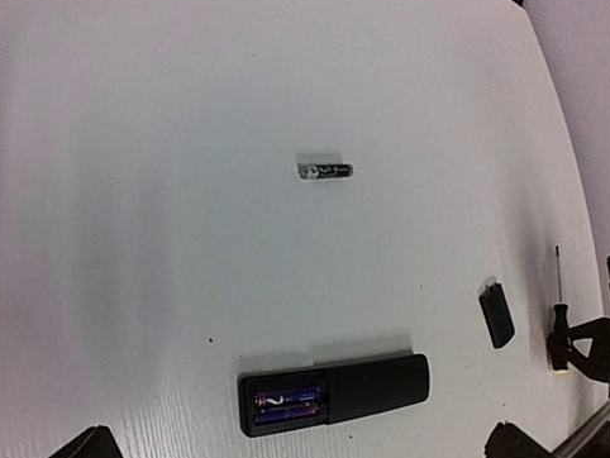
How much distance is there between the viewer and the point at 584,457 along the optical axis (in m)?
0.436

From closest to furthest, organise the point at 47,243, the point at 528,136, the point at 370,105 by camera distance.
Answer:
the point at 47,243, the point at 370,105, the point at 528,136

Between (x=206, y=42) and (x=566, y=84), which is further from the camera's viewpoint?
(x=566, y=84)

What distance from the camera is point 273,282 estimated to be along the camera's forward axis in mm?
275

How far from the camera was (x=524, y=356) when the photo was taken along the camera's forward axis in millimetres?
412

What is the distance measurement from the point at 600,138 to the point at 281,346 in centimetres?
66.6

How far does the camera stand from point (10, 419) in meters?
0.173

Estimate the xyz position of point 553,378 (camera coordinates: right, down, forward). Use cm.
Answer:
(30.2, 18.0, 44.2)

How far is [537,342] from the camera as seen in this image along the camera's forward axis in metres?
0.432

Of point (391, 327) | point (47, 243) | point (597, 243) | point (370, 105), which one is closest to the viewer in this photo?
point (47, 243)

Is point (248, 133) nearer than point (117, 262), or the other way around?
point (117, 262)

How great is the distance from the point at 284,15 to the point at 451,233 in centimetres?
24.3

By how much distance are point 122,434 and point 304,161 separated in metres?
0.217

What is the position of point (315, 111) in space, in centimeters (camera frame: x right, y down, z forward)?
(0.8, -9.1, 32.7)

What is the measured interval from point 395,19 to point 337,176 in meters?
0.226

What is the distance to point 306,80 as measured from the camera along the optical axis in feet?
1.084

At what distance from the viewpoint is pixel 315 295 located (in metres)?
0.290

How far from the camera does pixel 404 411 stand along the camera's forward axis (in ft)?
1.013

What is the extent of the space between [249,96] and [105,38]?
0.111m

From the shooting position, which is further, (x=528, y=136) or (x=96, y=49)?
(x=528, y=136)

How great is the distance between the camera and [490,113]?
47.8 cm

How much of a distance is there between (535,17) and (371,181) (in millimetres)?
663

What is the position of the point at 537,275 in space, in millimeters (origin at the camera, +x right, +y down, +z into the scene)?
(274, 53, 458)
